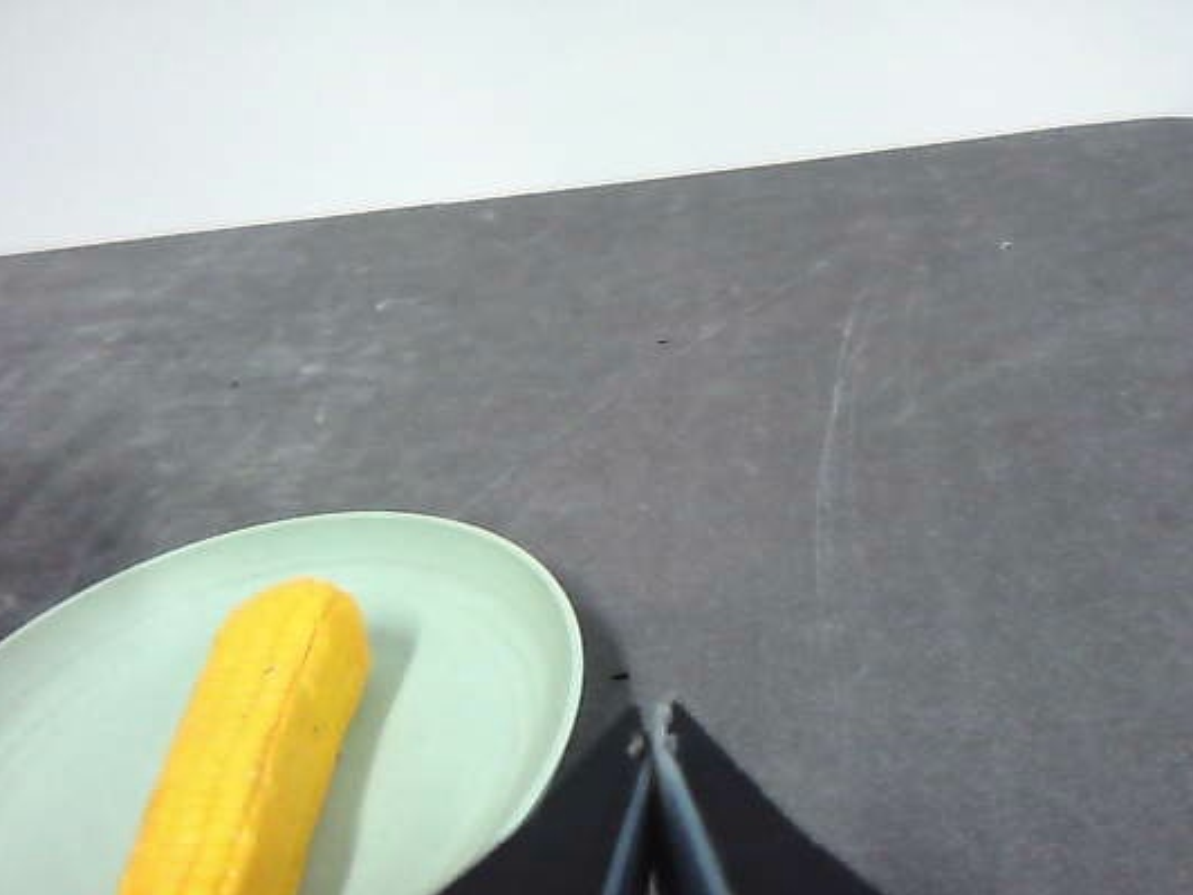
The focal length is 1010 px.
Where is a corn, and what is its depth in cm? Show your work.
Pixel: (236, 806)
Edges: (173, 743), (324, 795)
Apparent size = √((324 - 173)² + (795 - 743)²) = 160 px
True size ≈ 4.0 cm
Distance = focal length · true size / apparent size = 1010 · 4.0 / 160 = 25.2 cm
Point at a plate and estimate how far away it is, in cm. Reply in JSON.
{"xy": [45, 739], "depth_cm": 31.6}
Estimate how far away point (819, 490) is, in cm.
38.5
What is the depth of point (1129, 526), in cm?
34.2
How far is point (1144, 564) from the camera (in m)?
0.325
